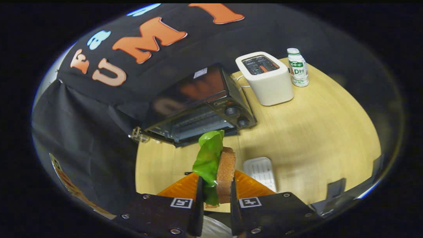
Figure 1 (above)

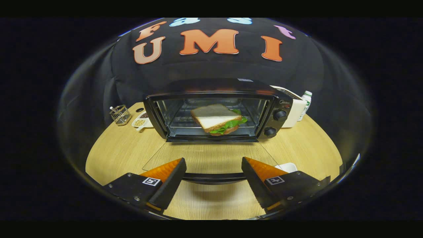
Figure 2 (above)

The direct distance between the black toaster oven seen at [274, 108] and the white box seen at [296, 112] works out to 18.0 centimetres.
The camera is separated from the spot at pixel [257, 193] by 7.3 centimetres.
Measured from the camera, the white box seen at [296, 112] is 30.0 centimetres away.
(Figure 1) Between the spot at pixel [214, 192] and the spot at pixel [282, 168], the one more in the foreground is the spot at pixel [214, 192].
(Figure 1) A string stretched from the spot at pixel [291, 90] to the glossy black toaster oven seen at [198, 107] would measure 27.9 centimetres.
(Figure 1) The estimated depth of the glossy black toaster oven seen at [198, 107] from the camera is 27.4 centimetres.
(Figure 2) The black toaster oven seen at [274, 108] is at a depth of 21.5 centimetres.
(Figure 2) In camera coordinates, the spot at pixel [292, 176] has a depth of 6.5 centimetres.
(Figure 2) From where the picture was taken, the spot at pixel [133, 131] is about 36.0 centimetres away.
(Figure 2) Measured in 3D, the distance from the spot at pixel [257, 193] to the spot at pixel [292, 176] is 3.9 centimetres.
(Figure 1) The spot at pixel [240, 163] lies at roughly 32.1 centimetres from the camera.
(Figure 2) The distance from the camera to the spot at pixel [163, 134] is 28.1 centimetres.
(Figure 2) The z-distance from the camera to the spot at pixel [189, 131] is 31.5 centimetres.
